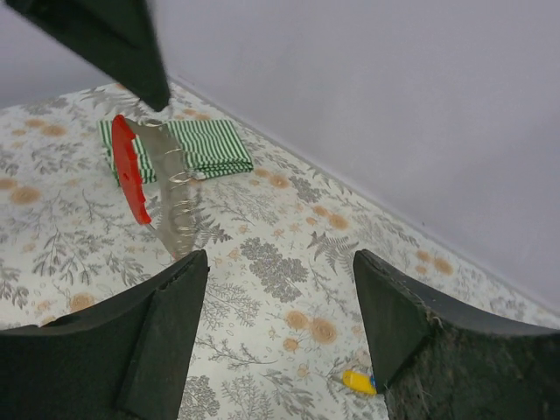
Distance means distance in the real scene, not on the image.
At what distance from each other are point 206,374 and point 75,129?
54.0 centimetres

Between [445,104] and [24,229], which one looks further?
[445,104]

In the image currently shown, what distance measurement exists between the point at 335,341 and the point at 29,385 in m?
0.471

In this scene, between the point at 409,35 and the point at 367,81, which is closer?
the point at 409,35

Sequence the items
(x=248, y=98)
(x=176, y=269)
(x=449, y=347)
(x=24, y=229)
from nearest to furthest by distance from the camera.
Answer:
(x=449, y=347), (x=176, y=269), (x=24, y=229), (x=248, y=98)

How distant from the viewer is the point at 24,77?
0.713m

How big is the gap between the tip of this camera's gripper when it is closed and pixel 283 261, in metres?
0.416

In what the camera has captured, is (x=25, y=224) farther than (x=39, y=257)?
Yes

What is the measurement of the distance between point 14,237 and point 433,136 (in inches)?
27.39

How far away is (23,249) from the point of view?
0.459 meters

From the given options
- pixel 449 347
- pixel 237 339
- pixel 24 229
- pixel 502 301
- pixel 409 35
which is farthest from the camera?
pixel 502 301

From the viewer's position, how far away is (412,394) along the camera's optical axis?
0.084 metres

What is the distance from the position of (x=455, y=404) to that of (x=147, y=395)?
0.070m

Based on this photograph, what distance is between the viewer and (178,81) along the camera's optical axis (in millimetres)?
913

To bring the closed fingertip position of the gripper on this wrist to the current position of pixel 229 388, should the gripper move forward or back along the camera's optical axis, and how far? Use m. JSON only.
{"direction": "forward", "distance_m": 0.253}

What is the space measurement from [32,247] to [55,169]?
17.1 cm

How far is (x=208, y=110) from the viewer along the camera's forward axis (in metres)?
0.843

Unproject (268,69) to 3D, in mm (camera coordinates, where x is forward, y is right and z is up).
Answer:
(760, -33, 321)

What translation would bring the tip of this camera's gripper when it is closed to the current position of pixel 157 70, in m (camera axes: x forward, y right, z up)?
(0.054, -0.075, 0.105)

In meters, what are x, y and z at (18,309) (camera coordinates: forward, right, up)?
(0.405, -0.316, -0.114)

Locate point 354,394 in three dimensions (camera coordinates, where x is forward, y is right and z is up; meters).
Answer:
(0.435, 0.092, -0.231)

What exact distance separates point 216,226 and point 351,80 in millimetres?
384

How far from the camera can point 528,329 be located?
6.7cm

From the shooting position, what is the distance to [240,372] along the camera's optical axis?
0.419 meters

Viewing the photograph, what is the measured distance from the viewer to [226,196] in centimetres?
63.7

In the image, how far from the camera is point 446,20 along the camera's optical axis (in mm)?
538

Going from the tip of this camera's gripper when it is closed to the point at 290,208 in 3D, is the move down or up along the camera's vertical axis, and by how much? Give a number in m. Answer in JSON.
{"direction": "up", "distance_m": 0.029}
